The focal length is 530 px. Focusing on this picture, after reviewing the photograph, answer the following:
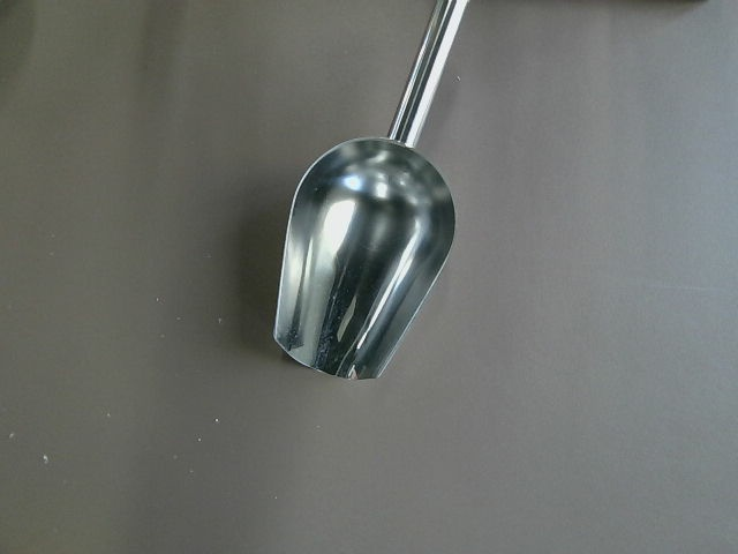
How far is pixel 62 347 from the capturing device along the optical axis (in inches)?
13.65

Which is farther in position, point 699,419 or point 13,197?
point 13,197

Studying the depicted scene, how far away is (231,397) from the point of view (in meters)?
0.342

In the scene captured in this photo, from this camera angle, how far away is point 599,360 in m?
0.338

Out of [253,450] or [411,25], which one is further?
[411,25]

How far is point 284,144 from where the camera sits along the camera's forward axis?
13.99 inches

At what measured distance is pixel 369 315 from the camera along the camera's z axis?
1.060ft

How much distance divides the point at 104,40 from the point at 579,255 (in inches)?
13.79

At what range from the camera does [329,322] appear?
1.077 feet

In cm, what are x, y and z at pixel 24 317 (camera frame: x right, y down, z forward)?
(-22.7, 2.8, 34.9)

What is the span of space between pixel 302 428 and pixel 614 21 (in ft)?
1.112

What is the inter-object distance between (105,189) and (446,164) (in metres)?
0.228

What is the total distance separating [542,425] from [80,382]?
0.297 m

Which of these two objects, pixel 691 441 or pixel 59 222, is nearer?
pixel 691 441

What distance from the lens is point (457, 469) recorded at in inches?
13.17

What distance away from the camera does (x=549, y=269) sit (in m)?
0.344

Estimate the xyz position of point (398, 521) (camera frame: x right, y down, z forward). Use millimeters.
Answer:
(17, 153, 333)

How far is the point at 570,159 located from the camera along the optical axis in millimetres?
350

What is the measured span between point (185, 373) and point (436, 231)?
18.4cm

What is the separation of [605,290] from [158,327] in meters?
0.290

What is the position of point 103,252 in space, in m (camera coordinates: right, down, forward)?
(-0.176, -0.015, 0.352)
